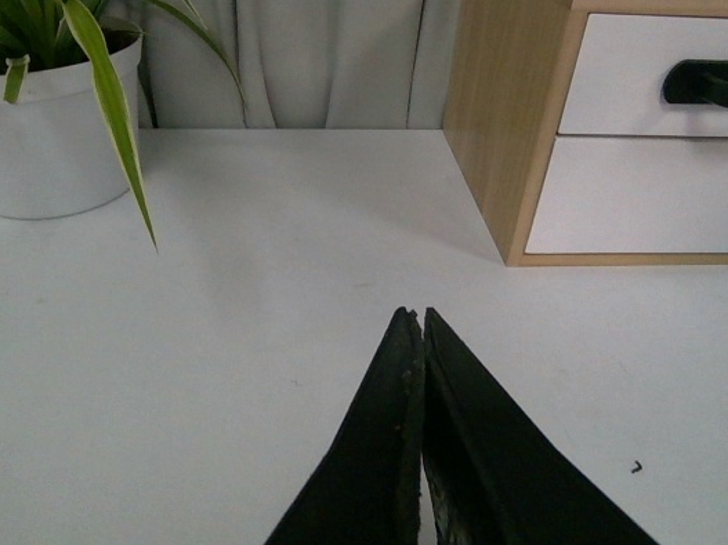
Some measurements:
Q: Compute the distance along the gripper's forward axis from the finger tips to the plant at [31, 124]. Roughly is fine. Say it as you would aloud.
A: thirty-one centimetres
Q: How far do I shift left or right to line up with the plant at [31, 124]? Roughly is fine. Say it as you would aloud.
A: left: twenty-five centimetres
